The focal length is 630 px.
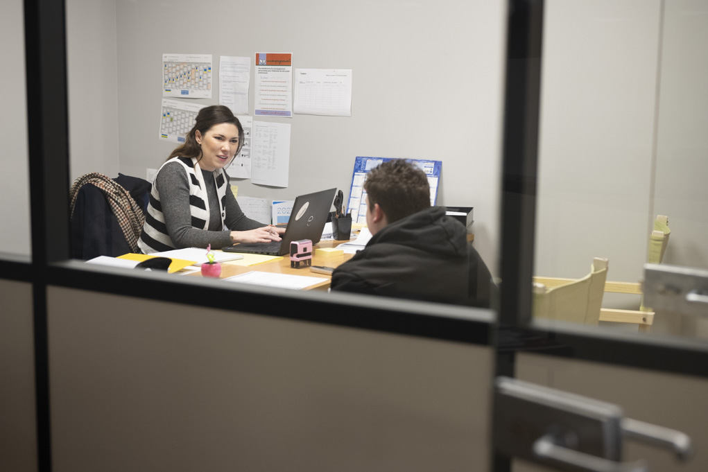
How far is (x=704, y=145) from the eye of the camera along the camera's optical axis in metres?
1.00

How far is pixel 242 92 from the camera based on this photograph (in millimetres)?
3971

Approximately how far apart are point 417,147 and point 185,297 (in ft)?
8.02

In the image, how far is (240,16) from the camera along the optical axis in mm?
3906

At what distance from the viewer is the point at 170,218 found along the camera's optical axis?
8.80 feet

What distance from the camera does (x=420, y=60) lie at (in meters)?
3.55

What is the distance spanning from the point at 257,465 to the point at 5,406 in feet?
2.47

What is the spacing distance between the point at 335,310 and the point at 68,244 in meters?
0.75

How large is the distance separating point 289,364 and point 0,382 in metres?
0.86

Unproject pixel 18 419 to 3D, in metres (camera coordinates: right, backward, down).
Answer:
(-0.86, -1.60, 0.47)

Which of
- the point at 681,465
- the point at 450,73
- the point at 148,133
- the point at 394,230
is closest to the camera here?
the point at 681,465

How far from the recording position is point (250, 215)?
399 cm

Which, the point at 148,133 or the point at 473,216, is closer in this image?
the point at 473,216

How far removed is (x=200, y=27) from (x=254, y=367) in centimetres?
322

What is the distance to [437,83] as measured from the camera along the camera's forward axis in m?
3.52

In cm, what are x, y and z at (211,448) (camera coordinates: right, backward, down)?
(-31, -138, 47)

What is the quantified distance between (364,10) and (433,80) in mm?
587

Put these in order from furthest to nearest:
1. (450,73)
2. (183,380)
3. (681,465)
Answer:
(450,73), (183,380), (681,465)

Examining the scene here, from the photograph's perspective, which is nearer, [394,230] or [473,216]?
[394,230]

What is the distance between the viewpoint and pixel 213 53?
13.1ft

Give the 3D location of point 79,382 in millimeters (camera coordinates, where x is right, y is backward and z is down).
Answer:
(-656, -1503, 350)

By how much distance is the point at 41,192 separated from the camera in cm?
148

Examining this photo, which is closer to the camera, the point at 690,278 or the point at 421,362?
the point at 690,278
